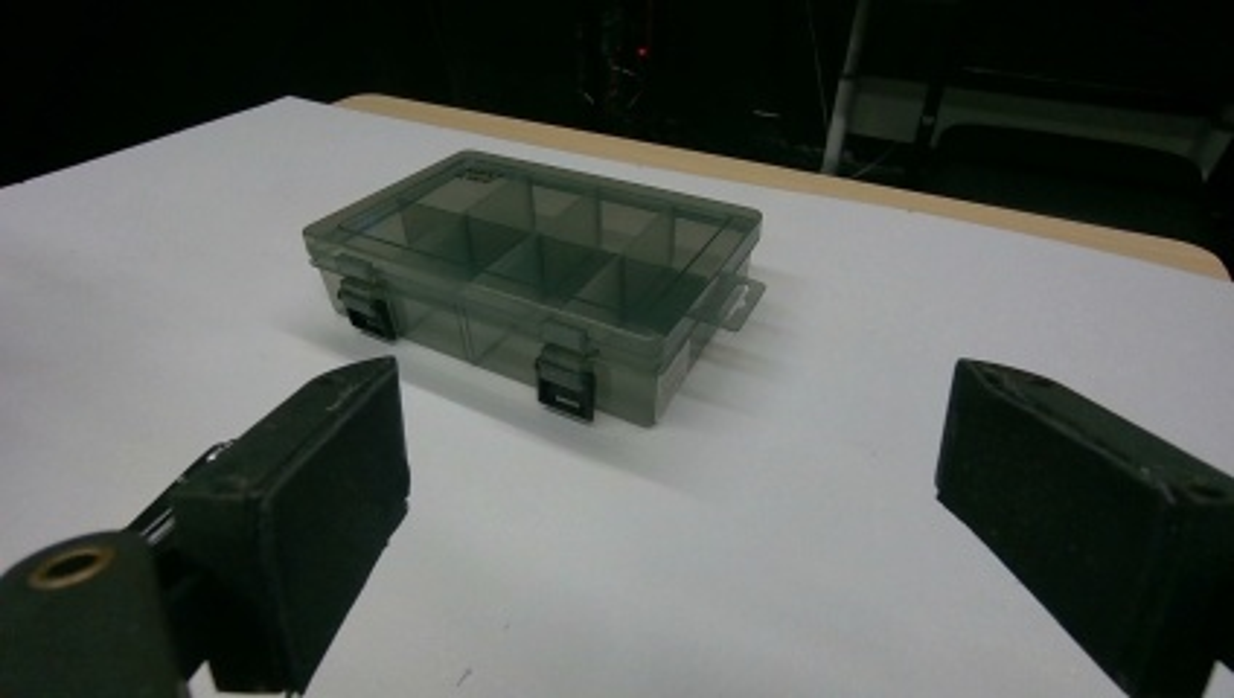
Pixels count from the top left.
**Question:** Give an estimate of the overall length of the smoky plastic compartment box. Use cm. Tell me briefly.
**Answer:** 21.3 cm or so.

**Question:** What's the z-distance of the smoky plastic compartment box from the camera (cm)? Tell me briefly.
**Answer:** 33.4 cm from the camera.

